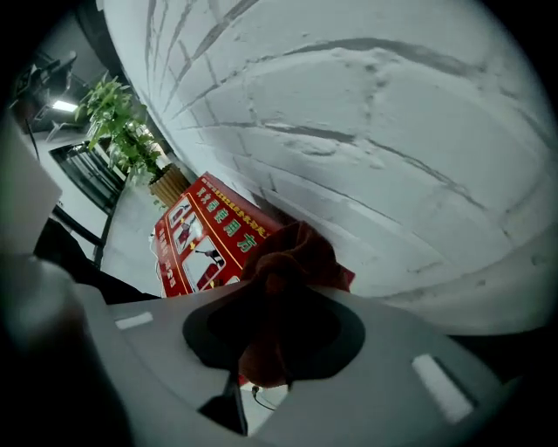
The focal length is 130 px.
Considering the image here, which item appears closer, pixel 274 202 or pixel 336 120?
pixel 336 120

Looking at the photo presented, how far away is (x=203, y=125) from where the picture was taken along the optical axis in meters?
0.233

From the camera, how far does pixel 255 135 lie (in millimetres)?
151

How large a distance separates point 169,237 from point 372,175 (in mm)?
300

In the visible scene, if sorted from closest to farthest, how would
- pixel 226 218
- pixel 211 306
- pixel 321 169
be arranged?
pixel 211 306, pixel 321 169, pixel 226 218

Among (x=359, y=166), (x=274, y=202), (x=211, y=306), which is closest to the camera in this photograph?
(x=211, y=306)

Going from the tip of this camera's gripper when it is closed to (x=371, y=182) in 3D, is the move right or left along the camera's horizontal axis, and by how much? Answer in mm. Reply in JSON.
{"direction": "right", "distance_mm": 81}

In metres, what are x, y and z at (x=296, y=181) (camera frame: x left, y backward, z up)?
(-0.022, -0.165, 0.052)

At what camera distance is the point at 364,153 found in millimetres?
79

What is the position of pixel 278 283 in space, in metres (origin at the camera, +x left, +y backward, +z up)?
(0.001, -0.097, -0.048)

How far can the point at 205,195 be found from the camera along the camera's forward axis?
22.3 centimetres

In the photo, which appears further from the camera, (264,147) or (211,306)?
(264,147)

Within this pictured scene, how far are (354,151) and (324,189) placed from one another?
0.057 m

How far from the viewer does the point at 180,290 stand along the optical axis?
0.138 metres

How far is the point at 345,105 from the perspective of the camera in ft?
0.207

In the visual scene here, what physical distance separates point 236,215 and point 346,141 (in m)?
0.150

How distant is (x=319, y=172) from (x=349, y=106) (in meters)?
0.069

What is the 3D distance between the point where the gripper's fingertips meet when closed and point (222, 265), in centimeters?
6.9

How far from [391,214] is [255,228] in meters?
0.143

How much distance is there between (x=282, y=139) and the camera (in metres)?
0.127

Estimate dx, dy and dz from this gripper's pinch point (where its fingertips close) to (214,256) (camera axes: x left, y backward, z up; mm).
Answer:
(74, -45, 9)

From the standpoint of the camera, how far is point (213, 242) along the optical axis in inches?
6.39

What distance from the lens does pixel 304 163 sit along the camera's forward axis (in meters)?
0.132

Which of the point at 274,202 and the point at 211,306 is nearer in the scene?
the point at 211,306

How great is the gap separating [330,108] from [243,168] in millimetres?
216

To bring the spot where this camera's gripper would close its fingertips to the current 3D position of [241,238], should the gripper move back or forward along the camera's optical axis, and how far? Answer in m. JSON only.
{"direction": "forward", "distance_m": 0.047}

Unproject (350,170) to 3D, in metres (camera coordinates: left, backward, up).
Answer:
(-0.059, -0.099, 0.042)
